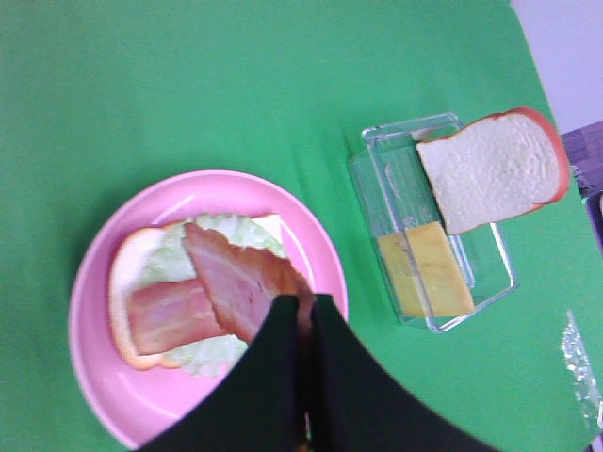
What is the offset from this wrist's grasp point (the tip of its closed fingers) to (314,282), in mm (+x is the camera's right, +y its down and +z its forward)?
(13, 36, 281)

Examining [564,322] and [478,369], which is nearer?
[478,369]

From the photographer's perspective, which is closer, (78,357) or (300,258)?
(78,357)

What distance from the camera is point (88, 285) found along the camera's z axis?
0.296 m

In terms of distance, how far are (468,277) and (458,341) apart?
0.071 metres

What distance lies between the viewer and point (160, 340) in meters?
0.305

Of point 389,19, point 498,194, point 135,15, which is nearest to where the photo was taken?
point 135,15

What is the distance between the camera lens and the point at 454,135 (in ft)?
1.566

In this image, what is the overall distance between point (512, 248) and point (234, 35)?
41.1 cm

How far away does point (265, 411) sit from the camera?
2.71 inches

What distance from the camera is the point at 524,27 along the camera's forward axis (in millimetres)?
731

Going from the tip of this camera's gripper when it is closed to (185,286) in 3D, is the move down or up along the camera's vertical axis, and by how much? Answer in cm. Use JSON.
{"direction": "down", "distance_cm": 2.5}

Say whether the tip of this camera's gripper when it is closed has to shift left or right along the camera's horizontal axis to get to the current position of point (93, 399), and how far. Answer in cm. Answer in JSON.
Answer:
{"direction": "left", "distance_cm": 12.1}

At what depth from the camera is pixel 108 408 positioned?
28.8 centimetres

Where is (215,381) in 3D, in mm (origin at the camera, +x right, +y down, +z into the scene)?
(-62, 130, 345)

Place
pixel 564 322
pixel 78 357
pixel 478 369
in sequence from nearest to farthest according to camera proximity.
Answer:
pixel 78 357
pixel 478 369
pixel 564 322

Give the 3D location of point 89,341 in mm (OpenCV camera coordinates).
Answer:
(-132, 86, 296)

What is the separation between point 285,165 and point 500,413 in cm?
35.2

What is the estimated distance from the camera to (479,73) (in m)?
0.620

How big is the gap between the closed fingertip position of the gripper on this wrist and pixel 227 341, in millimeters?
228

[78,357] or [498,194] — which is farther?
[498,194]

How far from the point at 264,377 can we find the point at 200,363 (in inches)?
10.29

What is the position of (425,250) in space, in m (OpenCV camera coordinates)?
(0.108, 0.039, 0.402)

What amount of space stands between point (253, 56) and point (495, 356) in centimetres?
40.8

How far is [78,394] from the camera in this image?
0.998 ft

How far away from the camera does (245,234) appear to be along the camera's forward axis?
0.360 metres

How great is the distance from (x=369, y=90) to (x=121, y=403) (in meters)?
0.378
